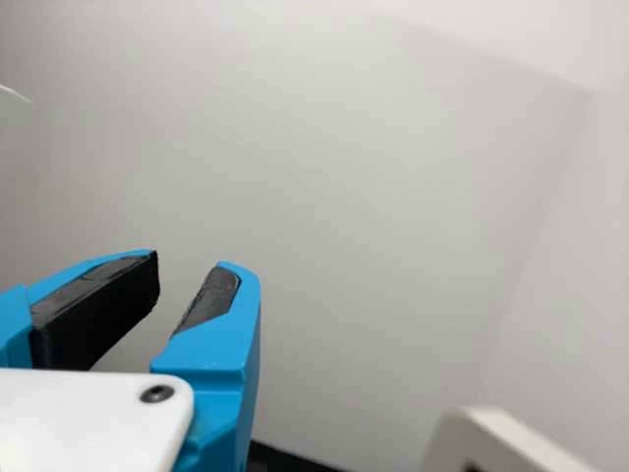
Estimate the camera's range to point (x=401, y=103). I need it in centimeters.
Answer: about 85.8 centimeters
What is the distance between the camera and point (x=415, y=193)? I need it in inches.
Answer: about 34.2 inches
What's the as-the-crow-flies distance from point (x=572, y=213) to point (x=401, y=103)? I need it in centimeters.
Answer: about 40.2 centimeters
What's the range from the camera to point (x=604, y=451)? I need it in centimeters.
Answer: about 88.0 centimeters
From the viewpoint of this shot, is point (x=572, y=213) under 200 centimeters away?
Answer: yep
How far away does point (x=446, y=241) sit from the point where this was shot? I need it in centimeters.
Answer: about 87.7 centimeters
